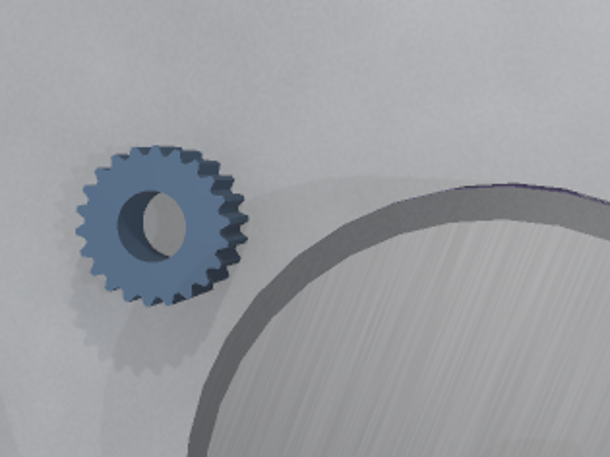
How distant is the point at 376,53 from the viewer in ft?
0.546

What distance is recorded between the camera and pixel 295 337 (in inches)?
5.35

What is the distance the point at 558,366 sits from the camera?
12.8 centimetres

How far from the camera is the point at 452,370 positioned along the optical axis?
13.1 cm

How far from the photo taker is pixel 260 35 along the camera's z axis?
0.560 feet

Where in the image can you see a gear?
(126, 233)

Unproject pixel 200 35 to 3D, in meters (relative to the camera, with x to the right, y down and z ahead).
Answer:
(-0.017, -0.031, 0.173)

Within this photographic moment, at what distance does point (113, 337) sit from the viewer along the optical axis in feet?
0.589

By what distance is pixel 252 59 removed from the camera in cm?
17.1

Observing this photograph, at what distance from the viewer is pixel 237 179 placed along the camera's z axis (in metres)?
0.173

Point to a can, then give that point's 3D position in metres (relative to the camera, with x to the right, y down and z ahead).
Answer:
(502, 415), at (0.025, 0.023, 0.130)
